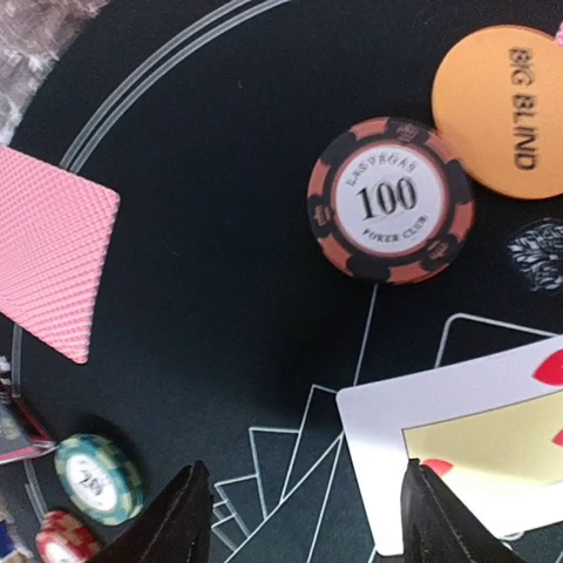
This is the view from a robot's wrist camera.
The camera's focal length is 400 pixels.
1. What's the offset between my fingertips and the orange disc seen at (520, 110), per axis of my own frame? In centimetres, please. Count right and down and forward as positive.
5.5, -9.0, 3.6
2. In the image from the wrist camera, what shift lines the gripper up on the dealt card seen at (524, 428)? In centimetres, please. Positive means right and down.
6.2, -0.8
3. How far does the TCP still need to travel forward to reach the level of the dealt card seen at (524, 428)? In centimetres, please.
0.8
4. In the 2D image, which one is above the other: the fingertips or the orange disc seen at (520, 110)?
the orange disc seen at (520, 110)
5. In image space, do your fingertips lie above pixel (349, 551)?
yes
